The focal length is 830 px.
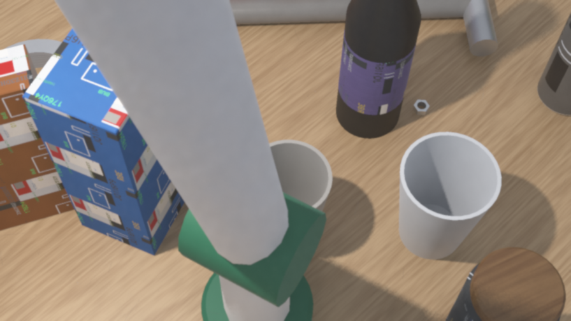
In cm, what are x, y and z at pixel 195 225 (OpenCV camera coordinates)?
(-5.6, 4.1, 51.7)

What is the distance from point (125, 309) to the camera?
68.1cm

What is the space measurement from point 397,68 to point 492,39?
6.42 inches

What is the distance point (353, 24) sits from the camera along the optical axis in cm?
65.2

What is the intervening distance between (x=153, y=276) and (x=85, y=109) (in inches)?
7.91

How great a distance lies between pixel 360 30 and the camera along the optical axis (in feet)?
2.12

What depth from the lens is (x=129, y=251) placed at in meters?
0.71

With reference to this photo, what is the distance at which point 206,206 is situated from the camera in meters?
0.40

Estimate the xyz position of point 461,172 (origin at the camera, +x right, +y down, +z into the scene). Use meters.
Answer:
(0.144, 0.010, 0.680)

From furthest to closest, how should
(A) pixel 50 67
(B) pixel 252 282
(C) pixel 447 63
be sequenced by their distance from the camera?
(C) pixel 447 63
(A) pixel 50 67
(B) pixel 252 282

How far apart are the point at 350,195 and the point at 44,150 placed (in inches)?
10.44

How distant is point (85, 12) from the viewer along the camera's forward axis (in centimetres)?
23.4

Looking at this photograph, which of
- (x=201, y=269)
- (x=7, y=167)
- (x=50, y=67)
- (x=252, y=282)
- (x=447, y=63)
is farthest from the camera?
(x=447, y=63)

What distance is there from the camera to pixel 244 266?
0.51m

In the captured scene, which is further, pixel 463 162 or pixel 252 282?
pixel 463 162

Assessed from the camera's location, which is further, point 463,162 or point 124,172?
point 463,162

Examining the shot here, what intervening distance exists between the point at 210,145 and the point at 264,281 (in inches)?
7.69

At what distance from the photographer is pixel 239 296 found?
573 mm

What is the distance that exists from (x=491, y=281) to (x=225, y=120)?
295 mm

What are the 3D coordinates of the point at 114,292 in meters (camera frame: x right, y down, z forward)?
(-0.142, 0.110, 0.688)

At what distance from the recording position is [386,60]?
0.66 m

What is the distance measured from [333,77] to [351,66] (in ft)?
0.37
